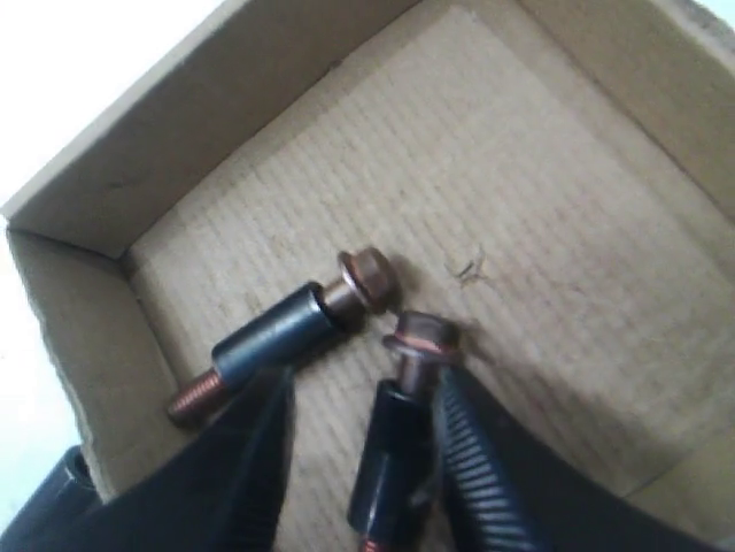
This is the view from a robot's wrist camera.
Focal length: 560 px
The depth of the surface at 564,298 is 0.14 metres.
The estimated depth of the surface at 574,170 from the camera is 0.15 metres.
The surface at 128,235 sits 0.18 metres from the camera.
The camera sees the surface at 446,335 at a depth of 0.14 metres.
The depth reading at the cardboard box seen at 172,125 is 0.16 metres.
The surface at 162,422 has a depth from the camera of 0.16 metres.
